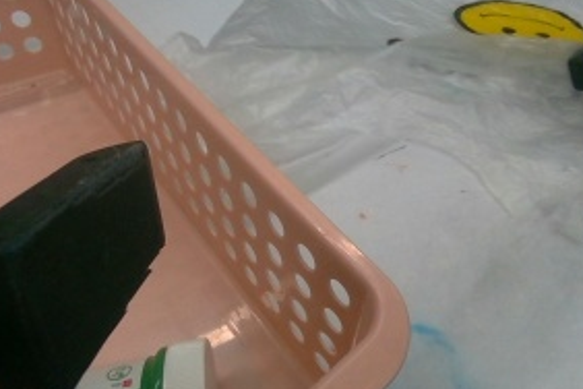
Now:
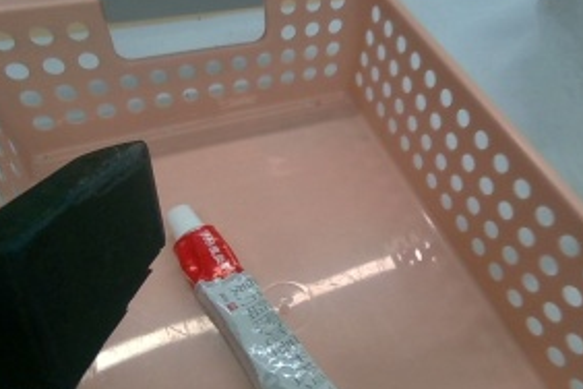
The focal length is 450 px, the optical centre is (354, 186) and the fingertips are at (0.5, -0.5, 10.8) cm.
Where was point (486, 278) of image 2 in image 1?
[208, 234]
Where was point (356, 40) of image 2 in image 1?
[46, 6]
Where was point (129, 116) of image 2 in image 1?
out of view
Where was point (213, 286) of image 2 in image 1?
out of view
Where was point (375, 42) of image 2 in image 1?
[62, 9]
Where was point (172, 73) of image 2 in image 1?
out of view
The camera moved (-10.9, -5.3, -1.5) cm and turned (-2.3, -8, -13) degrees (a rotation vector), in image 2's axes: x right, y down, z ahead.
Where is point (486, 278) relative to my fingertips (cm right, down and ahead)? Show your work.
Same point in image 1: (208, 234)
Lens distortion: small
Without the rotation = (208, 234) rotated by (2.3, 8, 13) degrees = (270, 189)
Shift in x = 270 − 486 = -216 px
Pixels from centre = 270 − 354 = -84 px
Depth = (focal length × move right − pixels from centre × move ahead) ÷ shift = (450 × (-10.9) − (-84) × (-1.5)) ÷ (-216) = (-4905 − 126) ÷ (-216) = -5031 ÷ (-216) = 23.3 cm
Right of the camera = (x − centre x) × depth ÷ focal length = (486 − 354) × 23.3 ÷ 450 = 6.8 cm
Down from the camera = (y − centre y) × depth ÷ focal length = (278 − 186) × 23.3 ÷ 450 = 4.8 cm
From the fingertips = (right, down, depth) − fingertips = (6.8, 4.8, 23.3) − (0.5, -0.5, 10.8) = (6.3, 5.3, 12.5) cm
Is that point where the fingertips would close? no
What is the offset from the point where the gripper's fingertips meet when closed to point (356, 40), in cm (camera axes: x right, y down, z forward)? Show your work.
Same point in image 1: (46, 6)
Lens distortion: small
Without the rotation = (46, 6) rotated by (2.3, 8, 13) degrees = (172, -56)
Shift in x = 172 − 356 = -184 px
Pixels from centre = 172 − 354 = -182 px
Depth = (focal length × move right − pixels from centre × move ahead) ÷ shift = (450 × (-10.9) − (-182) × (-1.5)) ÷ (-184) = (-4905 − 273) ÷ (-184) = -5178 ÷ (-184) = 28.1 cm
Right of the camera = (x − centre x) × depth ÷ focal length = (356 − 354) × 28.1 ÷ 450 = 0.1 cm
Down from the camera = (y − centre y) × depth ÷ focal length = (40 − 186) × 28.1 ÷ 450 = -9.1 cm
From the fingertips = (right, down, depth) − fingertips = (0.1, -9.1, 28.1) − (0.5, -0.5, 10.8) = (-0.4, -8.6, 17.3) cm
Is that point where the fingertips would close? no
